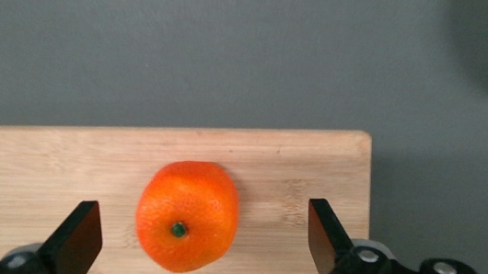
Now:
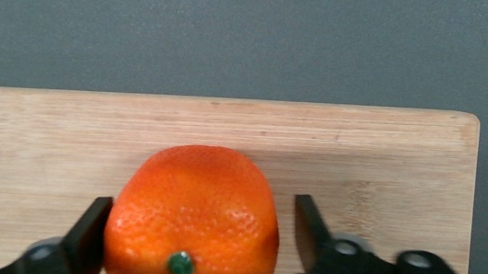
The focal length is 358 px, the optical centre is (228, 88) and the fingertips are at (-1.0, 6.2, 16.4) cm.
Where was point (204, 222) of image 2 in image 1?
[190, 205]
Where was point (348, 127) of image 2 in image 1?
[285, 145]
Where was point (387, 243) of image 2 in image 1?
[314, 218]
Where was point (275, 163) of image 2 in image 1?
[239, 169]
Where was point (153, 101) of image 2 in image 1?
[160, 133]
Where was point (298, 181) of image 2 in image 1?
[255, 180]
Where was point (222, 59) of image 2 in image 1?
[204, 102]
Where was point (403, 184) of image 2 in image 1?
[323, 180]
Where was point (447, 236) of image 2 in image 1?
[352, 212]
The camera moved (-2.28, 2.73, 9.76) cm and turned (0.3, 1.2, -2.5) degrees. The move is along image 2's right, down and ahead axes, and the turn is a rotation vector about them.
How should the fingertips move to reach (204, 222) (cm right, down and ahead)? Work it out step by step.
Match in image 1: (190, 205)
Lens distortion: small
Corrected for the turn = (190, 205) rotated by (-0.3, -1.2, 2.5) degrees = (177, 205)
Shift in x = 177 - 204 = -27 px
Pixels from centre = 177 - 228 = -51 px
Depth = (focal length · move right - pixels from centre · move ahead) / shift = (358 · (-2.28) - (-51) · 9.76) / (-27) = (-816.24 - (-497.76)) / (-27) = -318.48 / (-27) = 11.8 cm
Right of the camera = (x - centre x) · depth / focal length = (204 - 228) · 11.8 / 358 = -0.8 cm
Down from the camera = (y - centre y) · depth / focal length = (222 - 88) · 11.8 / 358 = 4.4 cm
Offset = (right, down, depth) - fingertips = (-0.8, 4.4, 11.8) - (-1.0, 6.2, 16.4) = (0.2, -1.8, -4.6) cm
Would the fingertips close on that exact spot? no
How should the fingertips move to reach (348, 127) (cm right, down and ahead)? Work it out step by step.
Match in image 1: (285, 145)
Lens distortion: small
Corrected for the turn = (285, 145) rotated by (-0.3, -1.2, 2.5) degrees = (275, 149)
Shift in x = 275 - 348 = -73 px
Pixels from centre = 275 - 228 = 47 px
Depth = (focal length · move right - pixels from centre · move ahead) / shift = (358 · (-2.28) - 47 · 9.76) / (-73) = (-816.24 - 458.72) / (-73) = -1274.96 / (-73) = 17.5 cm
Right of the camera = (x - centre x) · depth / focal length = (348 - 228) · 17.5 / 358 = 5.9 cm
Down from the camera = (y - centre y) · depth / focal length = (127 - 88) · 17.5 / 358 = 1.9 cm
Offset = (right, down, depth) - fingertips = (5.9, 1.9, 17.5) - (-1.0, 6.2, 16.4) = (6.9, -4.3, 1.1) cm
Would the fingertips close on that exact spot? no
